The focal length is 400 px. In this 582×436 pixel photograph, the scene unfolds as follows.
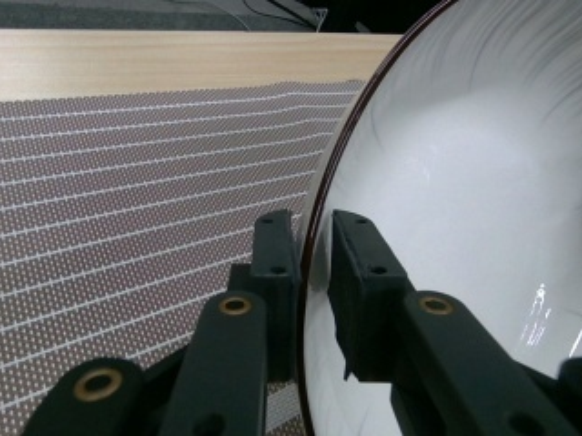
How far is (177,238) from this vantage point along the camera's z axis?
0.18 meters

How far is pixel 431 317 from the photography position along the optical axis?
6.8 centimetres

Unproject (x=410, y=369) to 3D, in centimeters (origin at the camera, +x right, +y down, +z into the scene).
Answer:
(2.1, 2.7, 7.1)

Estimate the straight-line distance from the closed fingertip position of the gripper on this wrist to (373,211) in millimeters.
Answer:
35

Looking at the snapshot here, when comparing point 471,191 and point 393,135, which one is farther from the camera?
point 471,191

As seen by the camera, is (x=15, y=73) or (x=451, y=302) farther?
(x=15, y=73)

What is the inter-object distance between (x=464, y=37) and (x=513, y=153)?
0.07 metres

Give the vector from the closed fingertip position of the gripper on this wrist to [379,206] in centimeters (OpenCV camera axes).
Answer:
(2.5, -1.2, 2.7)

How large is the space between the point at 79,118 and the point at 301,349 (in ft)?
0.59

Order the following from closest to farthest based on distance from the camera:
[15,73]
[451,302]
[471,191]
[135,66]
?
[451,302], [471,191], [15,73], [135,66]

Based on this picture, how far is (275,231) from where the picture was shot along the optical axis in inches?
3.79

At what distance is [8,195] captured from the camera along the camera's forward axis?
0.541 feet

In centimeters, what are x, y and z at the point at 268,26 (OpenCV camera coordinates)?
(-9.3, -77.9, 159.7)

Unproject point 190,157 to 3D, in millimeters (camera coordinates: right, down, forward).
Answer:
(-55, -33, 214)

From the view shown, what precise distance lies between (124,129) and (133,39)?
0.272ft

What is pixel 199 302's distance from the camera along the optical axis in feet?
0.56

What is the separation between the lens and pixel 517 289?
18.4 centimetres

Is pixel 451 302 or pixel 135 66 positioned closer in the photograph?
pixel 451 302

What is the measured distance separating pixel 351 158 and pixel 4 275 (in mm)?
137

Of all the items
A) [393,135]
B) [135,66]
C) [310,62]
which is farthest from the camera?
[310,62]

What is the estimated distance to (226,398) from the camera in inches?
2.01

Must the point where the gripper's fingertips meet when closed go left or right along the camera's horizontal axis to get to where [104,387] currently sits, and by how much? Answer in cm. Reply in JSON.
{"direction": "left", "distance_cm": 3.4}

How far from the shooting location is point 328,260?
0.357 feet

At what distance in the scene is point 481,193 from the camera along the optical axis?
0.560 feet

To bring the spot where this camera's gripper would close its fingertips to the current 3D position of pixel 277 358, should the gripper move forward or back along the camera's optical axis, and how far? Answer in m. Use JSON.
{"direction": "back", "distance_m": 0.034}

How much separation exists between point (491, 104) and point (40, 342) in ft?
0.64

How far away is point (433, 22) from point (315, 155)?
5.61 inches
